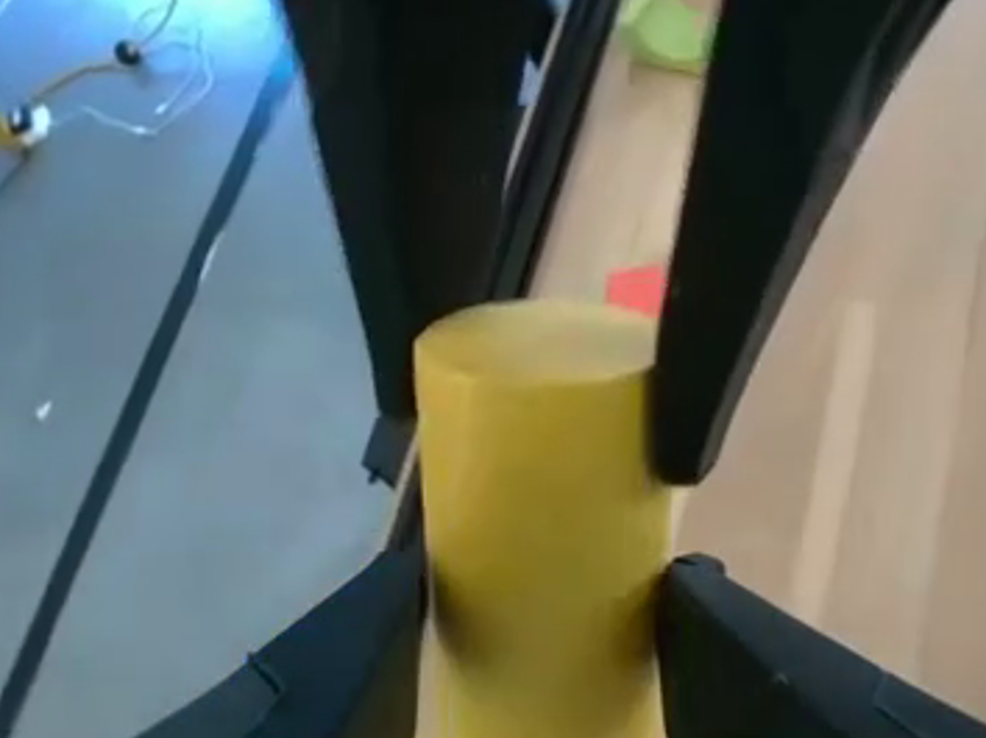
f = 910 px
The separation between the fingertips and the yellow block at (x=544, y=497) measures 1.9 centimeters.
